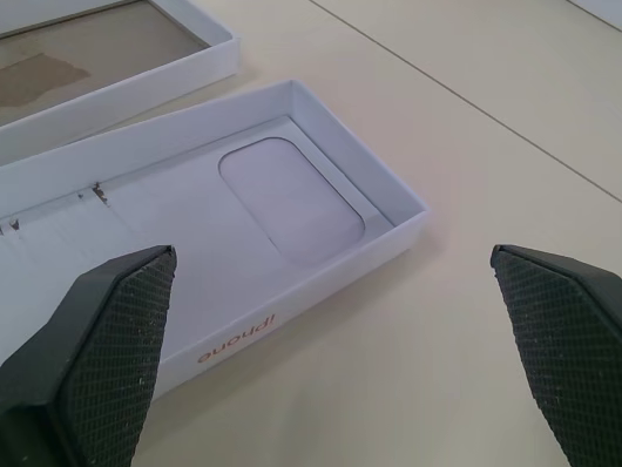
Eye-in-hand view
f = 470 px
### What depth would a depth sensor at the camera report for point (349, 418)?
Looks like 16 cm.

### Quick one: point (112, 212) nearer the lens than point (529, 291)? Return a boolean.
false

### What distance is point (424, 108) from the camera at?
28 cm or so.

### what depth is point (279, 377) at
It's 16 cm away.

